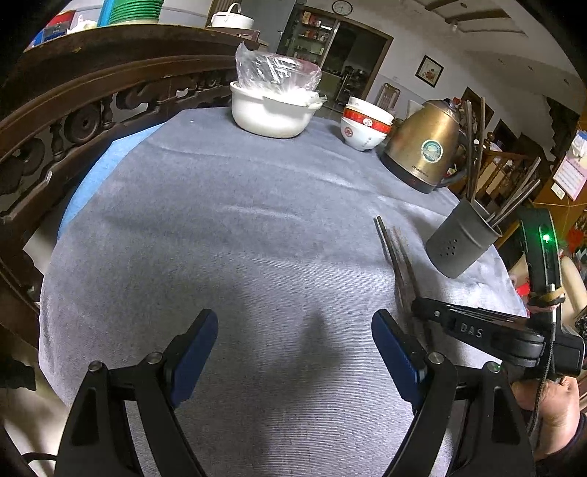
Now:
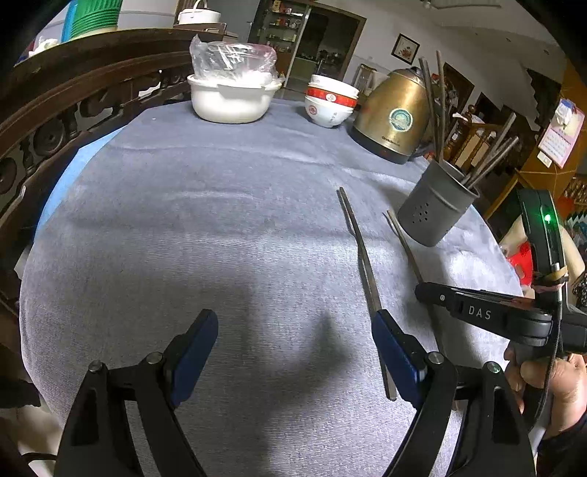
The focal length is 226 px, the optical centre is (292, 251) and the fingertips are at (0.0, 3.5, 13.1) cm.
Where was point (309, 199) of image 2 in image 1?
[351, 225]
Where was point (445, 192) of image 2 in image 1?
[473, 230]
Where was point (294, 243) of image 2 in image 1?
[342, 270]
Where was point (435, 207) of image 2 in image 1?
[463, 243]
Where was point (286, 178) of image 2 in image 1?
[330, 202]
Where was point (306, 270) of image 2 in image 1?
[351, 296]
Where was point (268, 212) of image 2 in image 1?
[316, 236]
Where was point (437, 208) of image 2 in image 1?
[464, 244]
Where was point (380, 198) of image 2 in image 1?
[411, 229]
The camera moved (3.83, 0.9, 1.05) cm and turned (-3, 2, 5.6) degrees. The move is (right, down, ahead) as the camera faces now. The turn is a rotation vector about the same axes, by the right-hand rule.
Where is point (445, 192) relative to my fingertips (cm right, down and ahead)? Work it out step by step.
Same point in image 1: (473, 230)
Lens distortion: too large to triangulate
Estimated depth ~ 20.6 cm
Right of the camera ~ 17.3 cm
Down from the camera ~ -6.7 cm
Offset = (right, down, depth) - fingertips = (17.3, -6.7, 20.6) - (0.0, 3.5, 13.1) = (17.3, -10.2, 7.5) cm
Is that point where the fingertips would close? no
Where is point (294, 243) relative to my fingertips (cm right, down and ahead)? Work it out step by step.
Same point in image 1: (342, 270)
Lens distortion: small
Without the rotation = (342, 270) rotated by (3, -2, -5.6) degrees = (335, 254)
Disparity in x = 335 - 294 = 41 px
Pixels from centre = 335 - 292 = 43 px
Depth = (focal length * move right - pixels from centre * move ahead) / disparity = (226 * 3.83 - 43 * 1.05) / 41 = (865.58 - 45.15) / 41 = 820.43 / 41 = 20.0 cm
Right of the camera = (x - centre x) * depth / focal length = (294 - 292) * 20.0 / 226 = 0.2 cm
Down from the camera = (y - centre y) * depth / focal length = (243 - 251) * 20.0 / 226 = -0.7 cm
Offset = (right, down, depth) - fingertips = (0.2, -0.7, 20.0) - (0.0, 3.5, 13.1) = (0.2, -4.2, 6.9) cm
Is that point where the fingertips would close? no
